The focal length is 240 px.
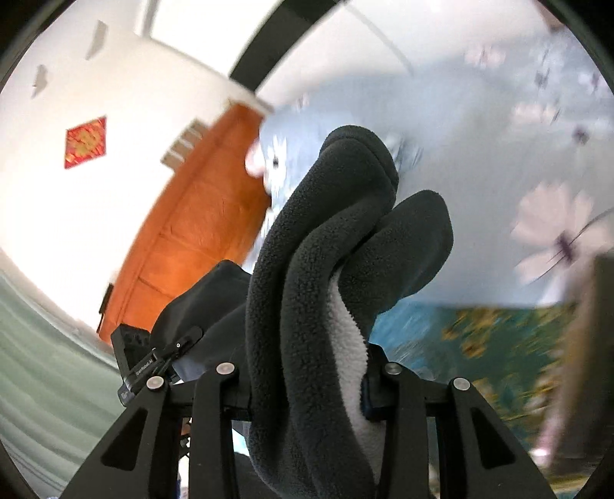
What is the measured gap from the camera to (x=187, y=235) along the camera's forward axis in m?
1.094

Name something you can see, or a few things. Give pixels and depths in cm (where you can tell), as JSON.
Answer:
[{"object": "orange headboard", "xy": [200, 230], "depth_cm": 113.0}, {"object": "red square decoration", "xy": [85, 142]}]

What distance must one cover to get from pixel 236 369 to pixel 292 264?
0.148 feet

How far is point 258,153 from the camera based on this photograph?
1091mm

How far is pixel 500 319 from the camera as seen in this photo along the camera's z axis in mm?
258

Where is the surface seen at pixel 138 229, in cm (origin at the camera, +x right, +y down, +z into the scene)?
(-95.3, -18.2, 107.8)

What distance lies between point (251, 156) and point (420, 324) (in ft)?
3.749

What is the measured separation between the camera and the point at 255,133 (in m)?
1.347

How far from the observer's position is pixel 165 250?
1031 millimetres

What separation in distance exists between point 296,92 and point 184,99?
0.819 m

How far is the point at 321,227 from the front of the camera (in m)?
0.093

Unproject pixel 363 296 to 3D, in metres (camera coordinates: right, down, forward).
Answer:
(0.023, 0.014, 0.095)

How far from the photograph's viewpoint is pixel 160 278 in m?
1.012

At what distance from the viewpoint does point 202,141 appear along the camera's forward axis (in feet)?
3.822

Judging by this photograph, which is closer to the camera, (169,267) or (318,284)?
(318,284)

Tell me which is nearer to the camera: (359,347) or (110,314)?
(359,347)

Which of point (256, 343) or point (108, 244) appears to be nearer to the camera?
point (256, 343)

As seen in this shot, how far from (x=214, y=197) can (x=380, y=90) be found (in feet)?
3.229
